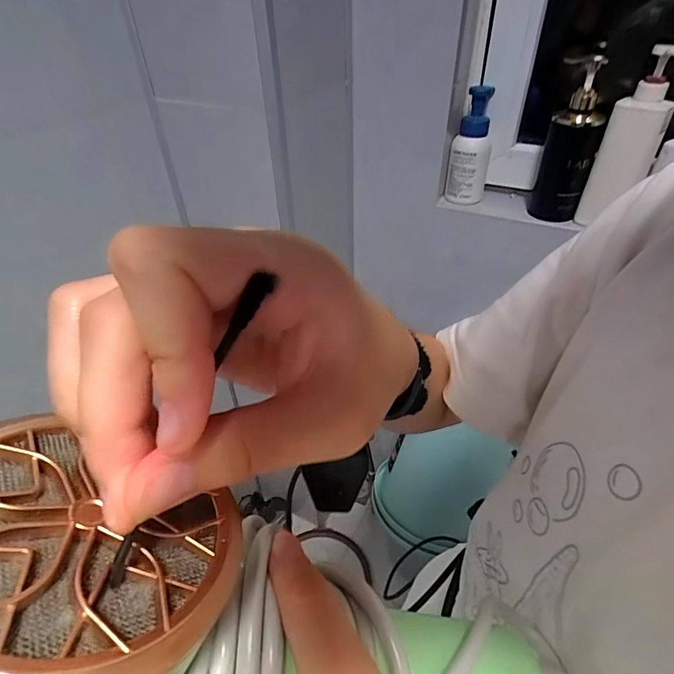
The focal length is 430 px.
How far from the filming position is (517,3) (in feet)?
2.185

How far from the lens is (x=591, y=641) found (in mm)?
174

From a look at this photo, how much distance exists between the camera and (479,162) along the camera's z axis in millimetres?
737

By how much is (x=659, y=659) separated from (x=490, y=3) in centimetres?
87.4

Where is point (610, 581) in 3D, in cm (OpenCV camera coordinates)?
(10.8, 9.7, 16.9)

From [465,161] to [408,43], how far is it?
0.887 feet

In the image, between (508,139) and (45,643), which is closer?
(45,643)

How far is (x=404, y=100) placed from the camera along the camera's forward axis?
2.949 feet

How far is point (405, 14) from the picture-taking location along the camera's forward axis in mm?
761

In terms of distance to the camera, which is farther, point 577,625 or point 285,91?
point 285,91

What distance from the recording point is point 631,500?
0.168 metres

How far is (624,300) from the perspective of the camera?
206mm

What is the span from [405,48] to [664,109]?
0.447 metres

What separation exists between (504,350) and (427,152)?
3.160 ft

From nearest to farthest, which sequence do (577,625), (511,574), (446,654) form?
1. (446,654)
2. (577,625)
3. (511,574)

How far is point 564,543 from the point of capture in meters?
0.193

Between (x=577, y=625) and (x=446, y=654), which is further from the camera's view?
(x=577, y=625)

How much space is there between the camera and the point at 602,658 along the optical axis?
168 millimetres

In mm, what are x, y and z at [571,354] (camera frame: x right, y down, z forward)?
(130, 10, 237)

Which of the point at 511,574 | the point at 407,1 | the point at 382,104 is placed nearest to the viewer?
the point at 511,574

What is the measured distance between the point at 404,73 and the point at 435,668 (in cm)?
94.3

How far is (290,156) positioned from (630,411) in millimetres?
910

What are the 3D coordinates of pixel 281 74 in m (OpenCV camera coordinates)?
(-0.084, -0.401, 0.653)
